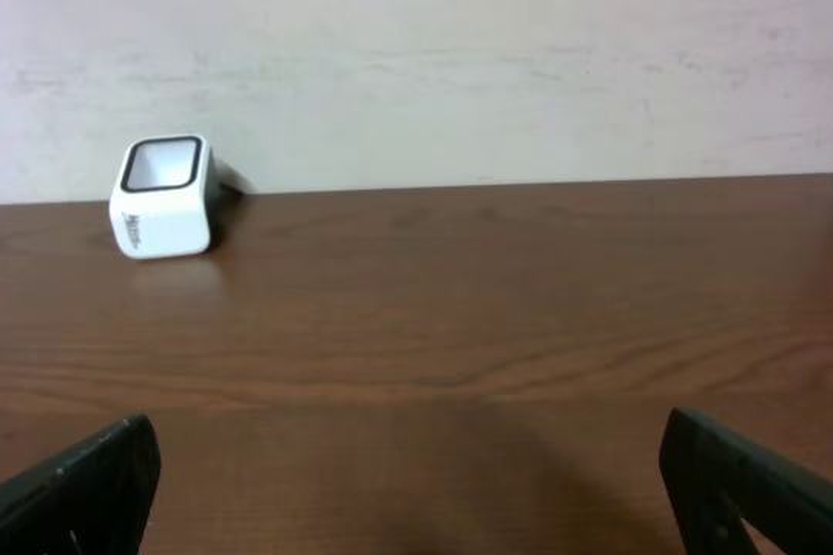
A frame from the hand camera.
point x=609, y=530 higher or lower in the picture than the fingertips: lower
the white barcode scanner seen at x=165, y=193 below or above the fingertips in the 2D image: above
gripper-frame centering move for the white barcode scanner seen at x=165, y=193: 22.5 cm to the left, 5.3 cm down
